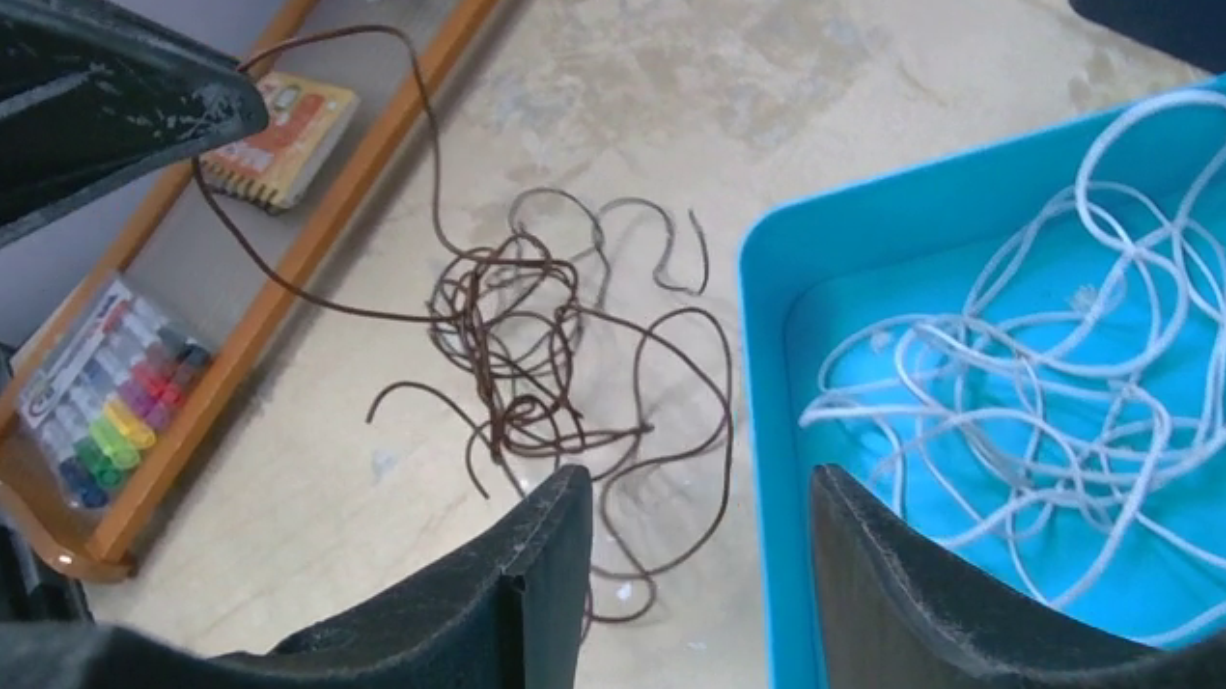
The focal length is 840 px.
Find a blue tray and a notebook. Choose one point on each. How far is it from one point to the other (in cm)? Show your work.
Blue tray: pixel (869, 253), depth ≈ 31.8 cm
Notebook: pixel (261, 168), depth ≈ 48.6 cm
Difference in the image plane ≈ 33.1 cm
Depth difference = 48.6 - 31.8 = 16.8 cm
Distance = sqrt(difference in the image plane^2 + depth difference^2) = sqrt(33.1^2 + 16.8^2) = 37.1 cm
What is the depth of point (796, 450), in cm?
30.9
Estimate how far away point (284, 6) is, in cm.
56.2
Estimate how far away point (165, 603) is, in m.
0.425
